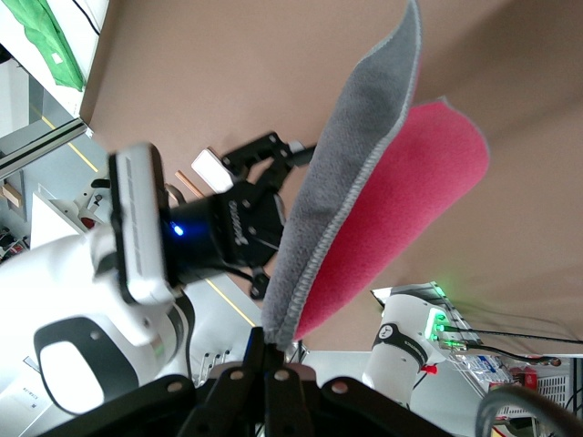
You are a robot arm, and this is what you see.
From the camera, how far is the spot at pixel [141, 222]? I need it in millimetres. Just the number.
268

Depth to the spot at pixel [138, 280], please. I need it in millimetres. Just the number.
255

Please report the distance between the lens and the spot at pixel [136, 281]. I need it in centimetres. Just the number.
25.5

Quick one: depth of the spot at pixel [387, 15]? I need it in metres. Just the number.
0.514

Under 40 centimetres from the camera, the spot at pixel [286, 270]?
yes

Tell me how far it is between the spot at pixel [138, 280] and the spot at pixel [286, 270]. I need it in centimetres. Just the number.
14.8

